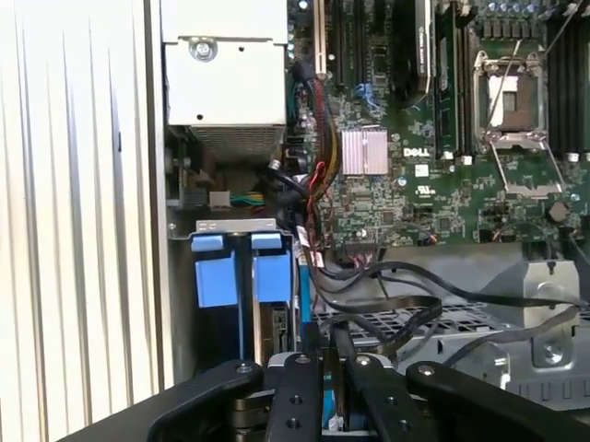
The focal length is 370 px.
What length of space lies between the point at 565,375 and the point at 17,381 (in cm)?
48.0

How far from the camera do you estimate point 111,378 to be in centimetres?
34.8

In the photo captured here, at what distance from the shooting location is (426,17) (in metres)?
0.283

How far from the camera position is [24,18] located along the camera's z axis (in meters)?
0.334

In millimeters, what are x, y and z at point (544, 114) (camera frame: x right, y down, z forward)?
(256, -114, 370)

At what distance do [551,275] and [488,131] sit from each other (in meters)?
0.155

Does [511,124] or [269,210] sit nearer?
[269,210]

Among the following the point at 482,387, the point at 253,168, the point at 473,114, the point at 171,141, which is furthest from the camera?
the point at 473,114

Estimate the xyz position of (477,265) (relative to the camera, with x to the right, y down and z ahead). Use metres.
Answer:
(0.192, 0.042, 0.381)

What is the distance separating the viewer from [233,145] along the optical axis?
0.249 m

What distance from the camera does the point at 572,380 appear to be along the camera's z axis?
29.4 centimetres

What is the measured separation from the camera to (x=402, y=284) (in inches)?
14.63

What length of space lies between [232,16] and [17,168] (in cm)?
27.0

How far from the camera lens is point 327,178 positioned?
288mm

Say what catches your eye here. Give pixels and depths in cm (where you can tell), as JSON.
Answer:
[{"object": "floppy black wire", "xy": [366, 325]}, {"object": "disk", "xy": [276, 276], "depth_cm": 20.7}]

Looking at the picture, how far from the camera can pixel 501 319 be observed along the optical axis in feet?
1.012

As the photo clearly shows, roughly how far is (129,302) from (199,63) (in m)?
0.250
